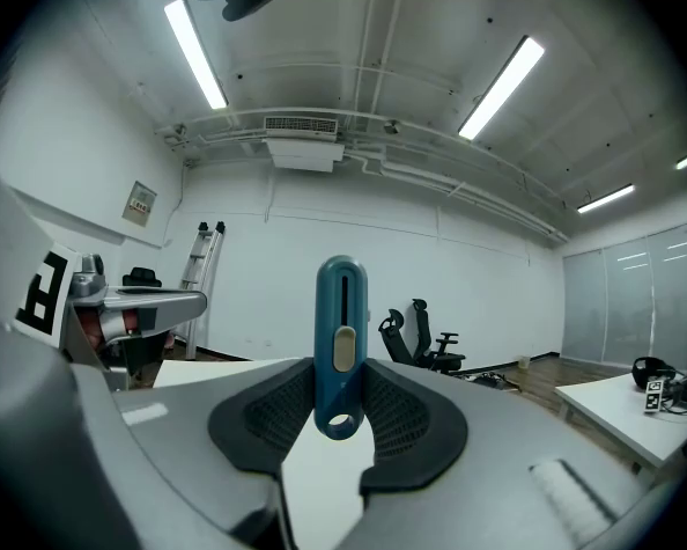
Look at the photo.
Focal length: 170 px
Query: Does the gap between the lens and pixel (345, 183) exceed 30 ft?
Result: No.
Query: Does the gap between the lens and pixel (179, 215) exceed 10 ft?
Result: Yes.
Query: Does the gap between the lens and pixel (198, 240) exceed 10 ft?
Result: Yes.
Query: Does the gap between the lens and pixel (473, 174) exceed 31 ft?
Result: No.
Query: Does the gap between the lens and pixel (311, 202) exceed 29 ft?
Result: No.
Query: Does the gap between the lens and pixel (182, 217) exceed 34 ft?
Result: No.
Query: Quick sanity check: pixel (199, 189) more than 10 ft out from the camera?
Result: Yes.
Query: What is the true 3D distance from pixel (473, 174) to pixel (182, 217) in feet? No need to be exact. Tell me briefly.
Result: Pixel (473, 174) and pixel (182, 217) are 40 ft apart.
